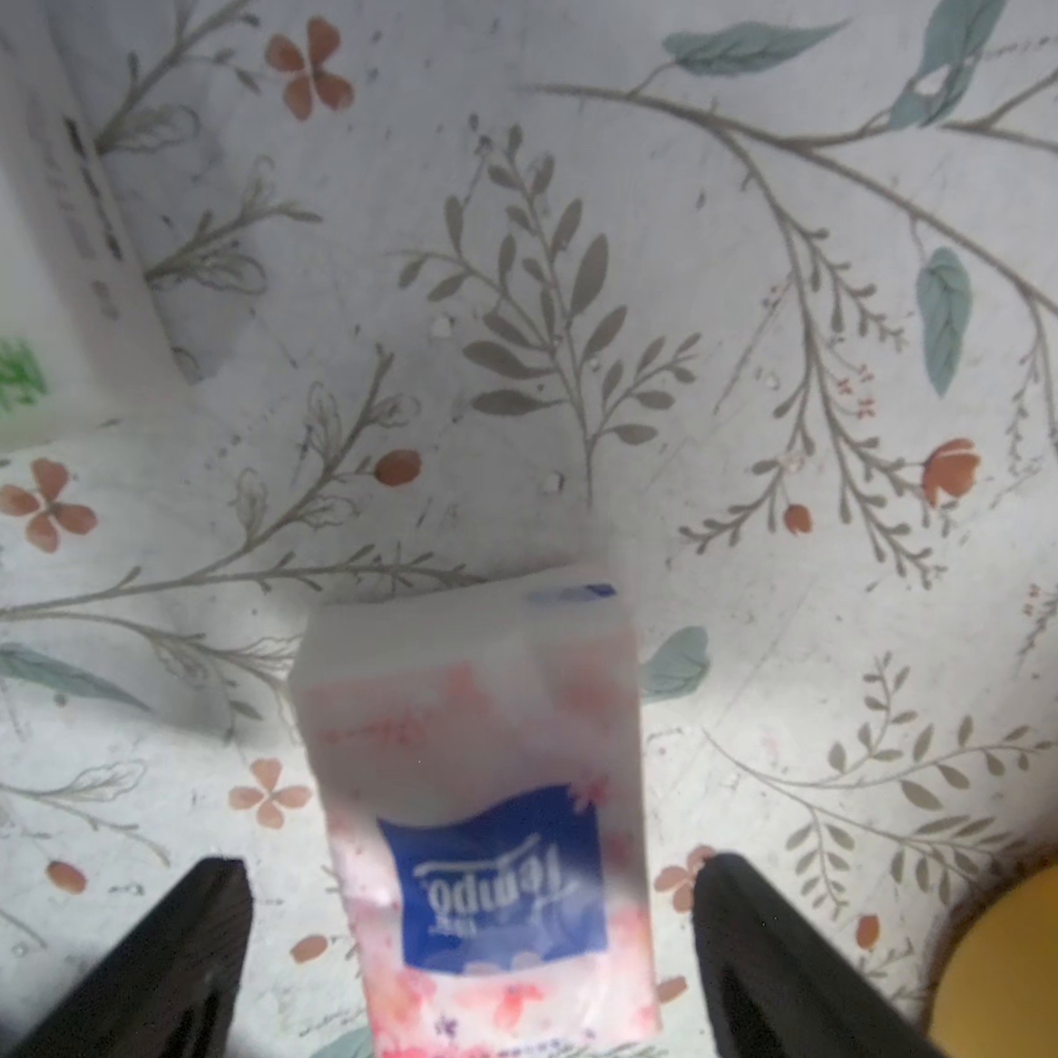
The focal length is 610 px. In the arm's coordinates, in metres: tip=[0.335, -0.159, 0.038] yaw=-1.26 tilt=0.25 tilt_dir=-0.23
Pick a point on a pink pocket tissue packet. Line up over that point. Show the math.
Pink pocket tissue packet: pixel (477, 817)
Going straight down, the gripper lands at: (461, 887)
Error right in the picture ≈ 0.002 m
Error up in the picture ≈ 0.016 m
Picture right, in the arm's axes = (cos(yaw), sin(yaw)) = (cos(-1.26), sin(-1.26)) = (0.306, -0.952)
Picture up, in the arm's axes = (-sin(yaw), cos(yaw)) = (0.952, 0.306)
Move = error right × picture right + error up × picture up = 0.002 × (0.306, -0.952) + 0.016 × (0.952, 0.306) = (0.016, 0.003) m
New position = tip + move = (0.335, -0.159) + (0.016, 0.003) = (0.351, -0.156) m
Length of the move = √(0.016² + 0.003²) = 0.016 m
Lined up to begin with (within 0.02 m)? 0.016 < 0.02, so yes
